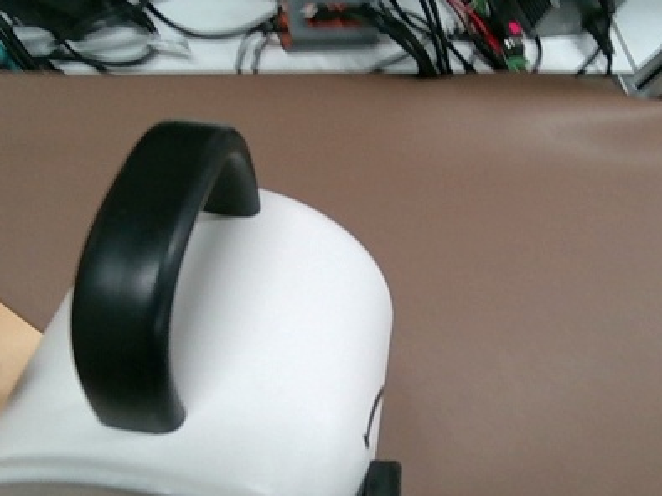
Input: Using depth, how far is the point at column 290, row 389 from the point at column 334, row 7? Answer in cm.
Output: Around 53.6 cm.
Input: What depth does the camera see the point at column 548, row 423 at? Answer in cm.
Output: The depth is 52.8 cm.
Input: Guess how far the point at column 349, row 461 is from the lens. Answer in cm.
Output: Roughly 13.0 cm.
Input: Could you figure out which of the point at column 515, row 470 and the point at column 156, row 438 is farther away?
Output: the point at column 515, row 470
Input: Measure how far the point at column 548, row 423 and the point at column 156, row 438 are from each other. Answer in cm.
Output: I'd say 48.1 cm.
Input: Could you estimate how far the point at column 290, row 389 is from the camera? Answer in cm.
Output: Estimated at 12.4 cm.
